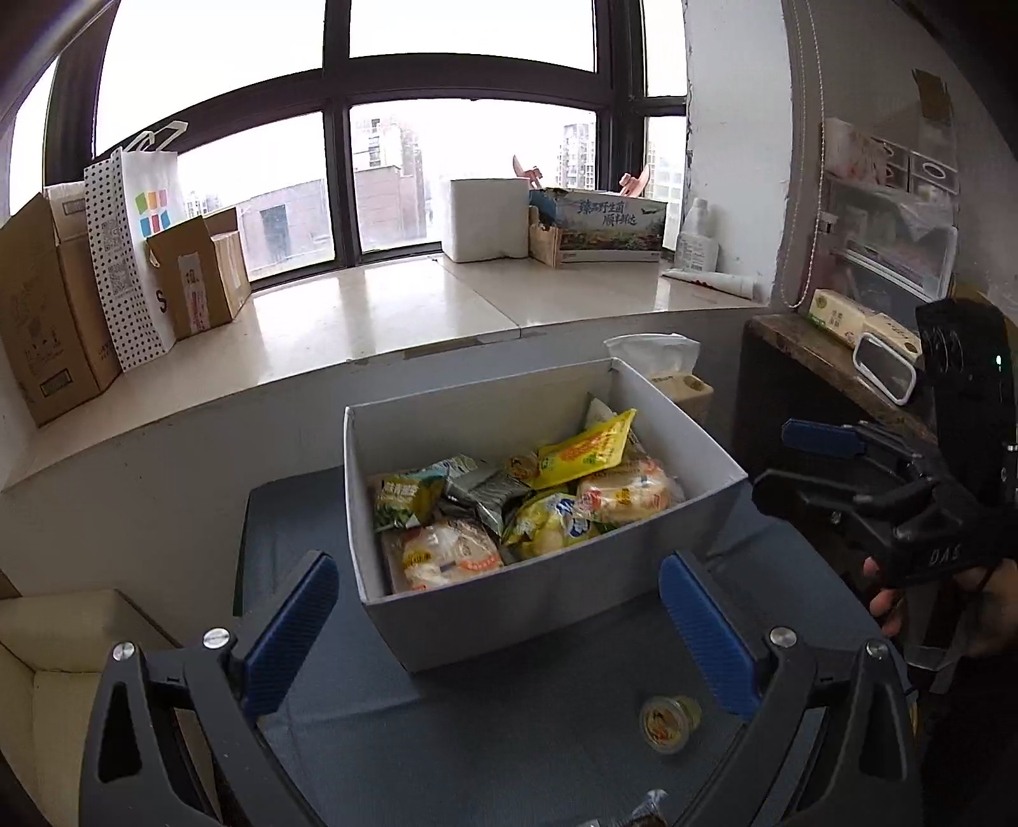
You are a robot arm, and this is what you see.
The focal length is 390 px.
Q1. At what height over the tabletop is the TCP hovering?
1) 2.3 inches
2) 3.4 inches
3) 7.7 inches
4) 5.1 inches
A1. 3)

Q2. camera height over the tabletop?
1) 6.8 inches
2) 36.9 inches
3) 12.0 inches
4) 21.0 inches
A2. 3)

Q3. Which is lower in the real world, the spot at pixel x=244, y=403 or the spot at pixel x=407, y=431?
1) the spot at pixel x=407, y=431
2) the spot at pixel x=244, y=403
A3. 1)

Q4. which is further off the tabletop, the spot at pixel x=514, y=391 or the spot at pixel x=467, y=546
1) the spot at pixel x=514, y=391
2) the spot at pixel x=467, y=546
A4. 1)

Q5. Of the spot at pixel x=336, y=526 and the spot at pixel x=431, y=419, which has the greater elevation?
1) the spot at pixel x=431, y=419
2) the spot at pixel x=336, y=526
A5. 1)

